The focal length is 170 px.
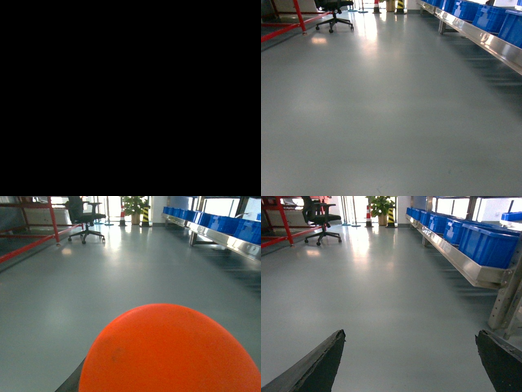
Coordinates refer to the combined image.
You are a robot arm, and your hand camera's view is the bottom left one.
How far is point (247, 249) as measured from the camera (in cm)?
126.0

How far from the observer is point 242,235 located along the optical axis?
55.18 inches

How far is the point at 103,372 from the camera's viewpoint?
0.07 meters

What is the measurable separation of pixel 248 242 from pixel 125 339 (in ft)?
5.35

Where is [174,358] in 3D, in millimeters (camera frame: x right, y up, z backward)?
(18, -28, -73)

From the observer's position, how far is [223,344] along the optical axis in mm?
80

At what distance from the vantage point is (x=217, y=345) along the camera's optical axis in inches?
3.11

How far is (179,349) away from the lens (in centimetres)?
7.6

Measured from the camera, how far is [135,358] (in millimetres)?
74

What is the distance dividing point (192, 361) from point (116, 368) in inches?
1.35

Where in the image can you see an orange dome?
(169, 351)

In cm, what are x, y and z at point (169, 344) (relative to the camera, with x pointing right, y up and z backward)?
(1.7, -2.3, -7.8)

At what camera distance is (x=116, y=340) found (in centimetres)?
8.1
